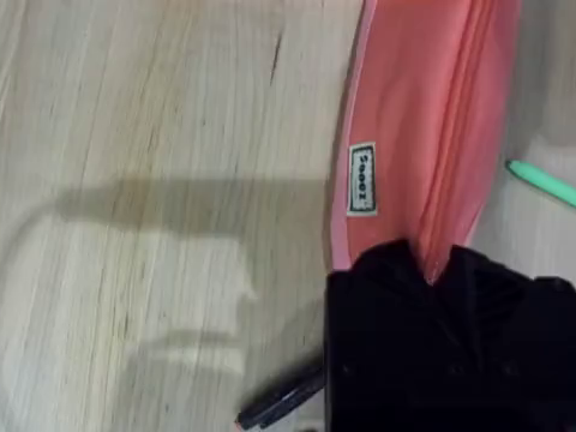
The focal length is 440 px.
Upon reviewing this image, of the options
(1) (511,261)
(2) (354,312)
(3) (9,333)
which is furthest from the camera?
(1) (511,261)

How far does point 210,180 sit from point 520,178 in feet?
0.639

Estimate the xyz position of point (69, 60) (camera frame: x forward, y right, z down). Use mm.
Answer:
(250, -120, -86)

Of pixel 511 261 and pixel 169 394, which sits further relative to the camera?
pixel 511 261

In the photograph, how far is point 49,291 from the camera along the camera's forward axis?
24.1cm

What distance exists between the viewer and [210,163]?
25.4cm

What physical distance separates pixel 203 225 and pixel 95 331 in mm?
81

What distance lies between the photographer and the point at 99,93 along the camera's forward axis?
0.821 ft

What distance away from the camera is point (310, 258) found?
0.840 ft

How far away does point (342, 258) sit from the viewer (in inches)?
9.49

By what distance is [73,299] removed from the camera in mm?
242

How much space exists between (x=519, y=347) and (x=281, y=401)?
16.7 centimetres

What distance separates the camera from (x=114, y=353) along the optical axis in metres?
0.242

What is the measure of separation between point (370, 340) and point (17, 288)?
0.685ft

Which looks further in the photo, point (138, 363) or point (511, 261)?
point (511, 261)

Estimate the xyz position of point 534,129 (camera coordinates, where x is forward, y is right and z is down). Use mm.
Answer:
(277, 161, -57)

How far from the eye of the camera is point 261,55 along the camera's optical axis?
261 mm
